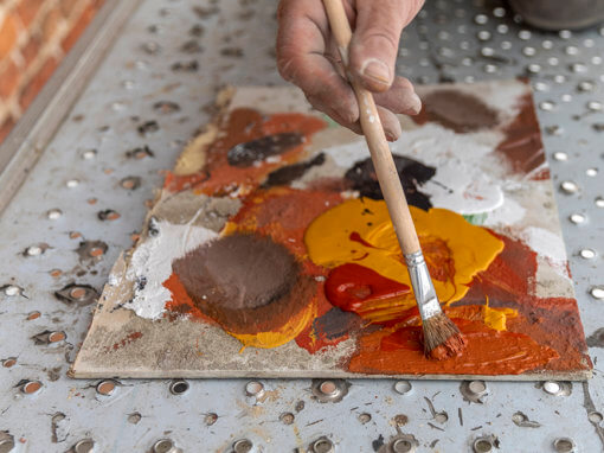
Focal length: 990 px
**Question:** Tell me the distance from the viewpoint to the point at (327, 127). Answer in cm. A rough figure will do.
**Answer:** 76

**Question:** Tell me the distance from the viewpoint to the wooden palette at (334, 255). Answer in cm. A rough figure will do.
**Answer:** 64

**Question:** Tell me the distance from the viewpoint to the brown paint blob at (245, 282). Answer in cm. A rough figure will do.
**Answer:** 63

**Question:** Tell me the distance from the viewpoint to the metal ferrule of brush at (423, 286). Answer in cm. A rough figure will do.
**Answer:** 58

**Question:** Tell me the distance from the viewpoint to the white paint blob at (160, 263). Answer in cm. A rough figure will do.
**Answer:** 64

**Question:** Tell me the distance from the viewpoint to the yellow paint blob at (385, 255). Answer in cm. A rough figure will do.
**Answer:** 64

